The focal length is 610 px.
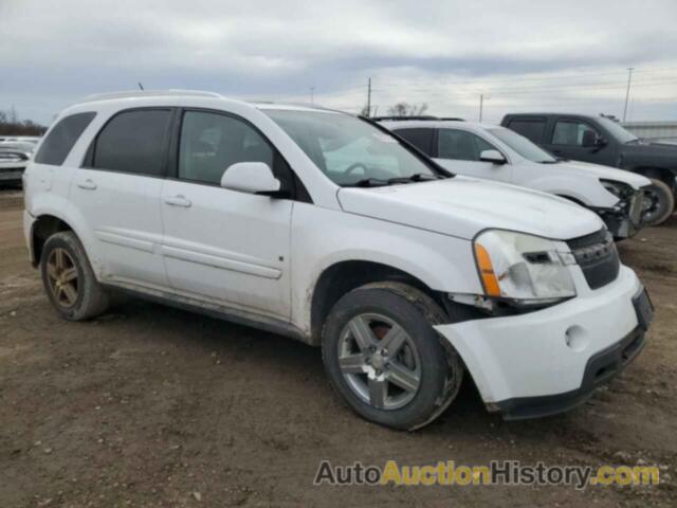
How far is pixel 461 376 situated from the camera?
311 cm

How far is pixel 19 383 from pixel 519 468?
3.10 metres

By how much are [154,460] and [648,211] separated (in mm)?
9134

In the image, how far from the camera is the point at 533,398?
289cm

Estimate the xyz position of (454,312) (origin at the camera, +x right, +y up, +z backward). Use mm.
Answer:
(566, -287, -3000)

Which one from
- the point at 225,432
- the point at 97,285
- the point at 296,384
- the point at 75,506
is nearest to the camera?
the point at 75,506

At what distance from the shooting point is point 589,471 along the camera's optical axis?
2947 mm

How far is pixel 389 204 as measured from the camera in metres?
3.27

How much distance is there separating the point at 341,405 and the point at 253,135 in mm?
1761

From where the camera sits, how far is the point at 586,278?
3121mm

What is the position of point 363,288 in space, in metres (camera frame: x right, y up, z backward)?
(0.13, -0.19, -3.31)

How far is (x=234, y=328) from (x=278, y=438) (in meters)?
1.85

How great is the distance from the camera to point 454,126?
8617mm

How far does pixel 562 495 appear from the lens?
109 inches

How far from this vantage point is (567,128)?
1053 centimetres

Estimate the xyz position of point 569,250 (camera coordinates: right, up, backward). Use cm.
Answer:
(117, 2, -310)

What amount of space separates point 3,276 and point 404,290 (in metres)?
5.47

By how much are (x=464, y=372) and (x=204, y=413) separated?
59.1 inches

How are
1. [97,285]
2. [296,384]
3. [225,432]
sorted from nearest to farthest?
[225,432] → [296,384] → [97,285]

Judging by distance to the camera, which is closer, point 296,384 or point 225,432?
point 225,432

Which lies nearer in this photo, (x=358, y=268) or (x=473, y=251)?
(x=473, y=251)

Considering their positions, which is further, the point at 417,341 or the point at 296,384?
the point at 296,384

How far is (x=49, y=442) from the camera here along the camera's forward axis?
3.21 m
